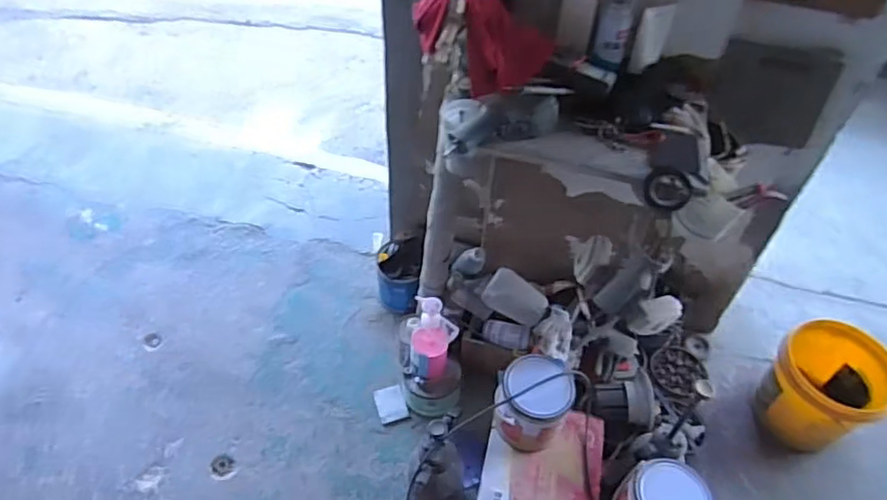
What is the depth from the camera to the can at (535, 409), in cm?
132.6
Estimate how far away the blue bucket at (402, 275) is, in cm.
171.5
